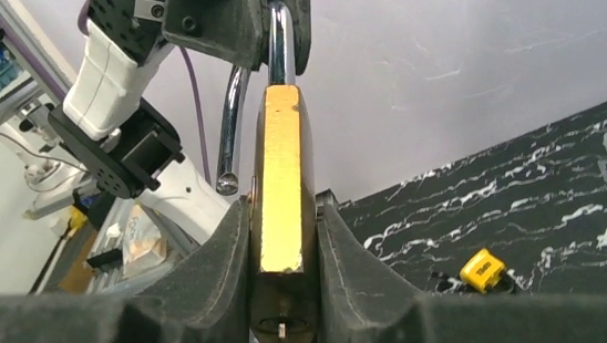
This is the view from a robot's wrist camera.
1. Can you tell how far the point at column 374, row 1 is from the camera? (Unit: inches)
Close to 28.5 in.
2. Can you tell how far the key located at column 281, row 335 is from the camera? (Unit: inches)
The camera is 4.4 in from the key located at column 281, row 335.
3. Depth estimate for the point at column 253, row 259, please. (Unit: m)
0.105 m, roughly.
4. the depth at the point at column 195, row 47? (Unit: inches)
I'd say 7.6 in.
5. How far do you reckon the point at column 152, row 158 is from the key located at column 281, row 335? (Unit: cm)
That's roughly 45.3 cm.
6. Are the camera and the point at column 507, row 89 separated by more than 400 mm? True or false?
True
